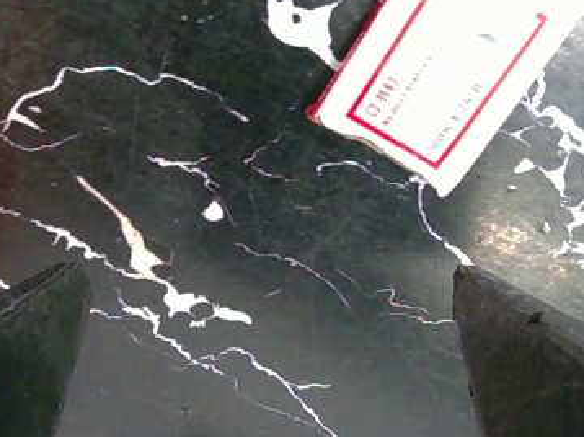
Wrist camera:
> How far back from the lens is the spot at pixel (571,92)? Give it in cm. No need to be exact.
The picture puts the spot at pixel (571,92) at a depth of 16 centimetres.
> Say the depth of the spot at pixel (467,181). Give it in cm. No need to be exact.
The spot at pixel (467,181) appears at a camera distance of 17 centimetres.
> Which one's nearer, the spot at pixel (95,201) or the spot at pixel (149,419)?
Between the spot at pixel (95,201) and the spot at pixel (149,419), the one that comes first in depth is the spot at pixel (95,201).
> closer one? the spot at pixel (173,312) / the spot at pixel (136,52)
Measured from the camera, the closer of the spot at pixel (173,312) and the spot at pixel (136,52) is the spot at pixel (136,52).
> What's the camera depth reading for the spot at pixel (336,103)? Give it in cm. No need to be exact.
The spot at pixel (336,103) appears at a camera distance of 15 centimetres.
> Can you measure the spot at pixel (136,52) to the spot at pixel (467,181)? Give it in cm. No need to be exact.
The spot at pixel (136,52) and the spot at pixel (467,181) are 9 centimetres apart.
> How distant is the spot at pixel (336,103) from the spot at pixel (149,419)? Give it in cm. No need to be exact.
Measured point to point, the spot at pixel (149,419) and the spot at pixel (336,103) are 12 centimetres apart.
